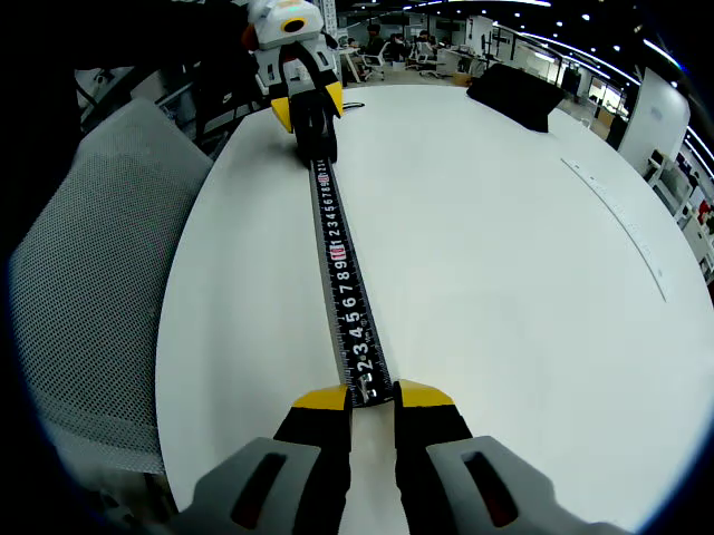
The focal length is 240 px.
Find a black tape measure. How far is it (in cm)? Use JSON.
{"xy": [355, 339], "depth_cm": 13.4}
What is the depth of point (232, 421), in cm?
11.3
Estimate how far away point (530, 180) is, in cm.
22.8
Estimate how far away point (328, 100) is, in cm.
21.9
